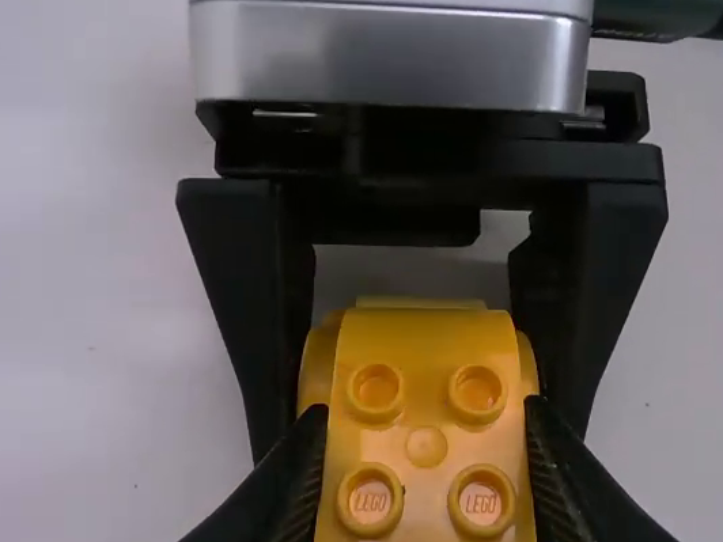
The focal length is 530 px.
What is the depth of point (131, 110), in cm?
22.2
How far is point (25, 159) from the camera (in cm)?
19.9
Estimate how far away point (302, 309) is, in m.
0.129
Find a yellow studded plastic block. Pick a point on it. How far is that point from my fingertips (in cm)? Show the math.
Where the fingertips would meet: at (426, 431), depth ≈ 9.5 cm
Yellow studded plastic block: at (426, 382), depth ≈ 9.3 cm
Ahead = object depth − fingertip depth = 9.3 − 9.5 = -0.2 cm
Right of the fingertips ≈ 0.0 cm
Down from the fingertips ≈ -0.9 cm
Straight-line distance = √(ahead² + right² + down²) = √((-0.2)² + 0.0² + (-0.9)²) = 0.9 cm
